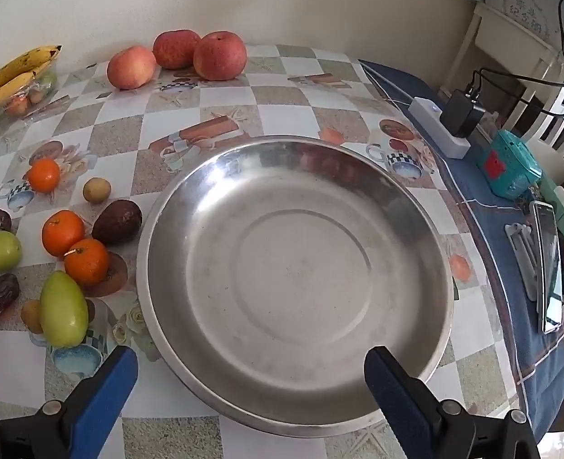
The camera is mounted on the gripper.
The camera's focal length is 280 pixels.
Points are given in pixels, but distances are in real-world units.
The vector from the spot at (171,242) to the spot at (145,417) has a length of 128 millimeters.
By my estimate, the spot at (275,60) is 430 millimeters from the camera.
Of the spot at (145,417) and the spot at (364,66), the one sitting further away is the spot at (364,66).
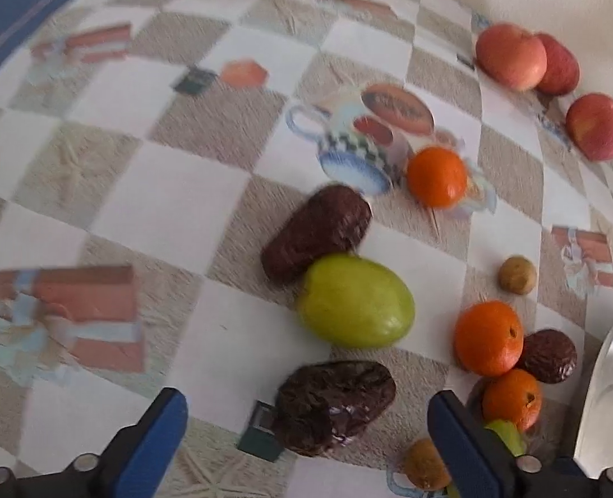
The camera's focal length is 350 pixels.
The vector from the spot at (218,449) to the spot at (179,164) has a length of 147 millimeters.
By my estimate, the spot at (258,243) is 171 millimeters from the camera.
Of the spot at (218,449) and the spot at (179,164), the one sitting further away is the spot at (179,164).
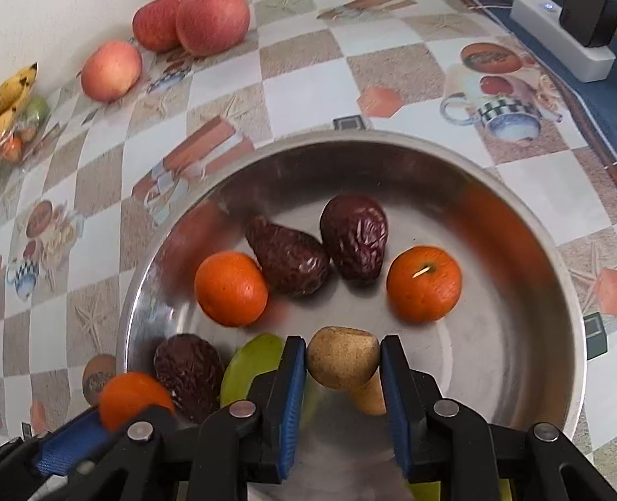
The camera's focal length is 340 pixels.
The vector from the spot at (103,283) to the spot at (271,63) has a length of 225 millimeters.
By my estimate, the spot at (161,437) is 69 millimeters from the camera.
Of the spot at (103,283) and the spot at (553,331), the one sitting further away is the spot at (103,283).
